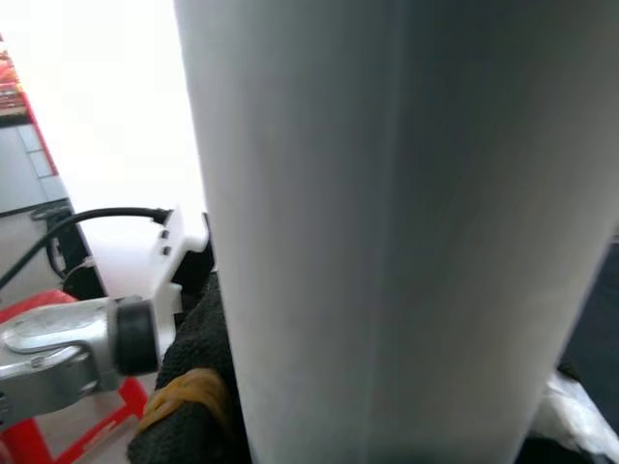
Give the 3D distance separating pixel (550,206) and the leg at (388,222). (in inches)
0.8 inches.
Give the 3D distance separating pixel (93,326) and pixel (49,371). (in inches)
1.3 inches.
Give the 3D distance separating pixel (556,441) and pixel (58,356). (in inches)
10.3 inches.
Give the 3D distance separating pixel (107,302) and pixel (397,100). (in inches)
10.9 inches.
please estimate depth for pixel (550,206)
(in inches)
2.0 inches.
Looking at this photo, what's the depth of the leg at (388,222), in inches?
2.0 inches.
Give me the range from the camera to pixel (556,441). (in inches)
2.6 inches.
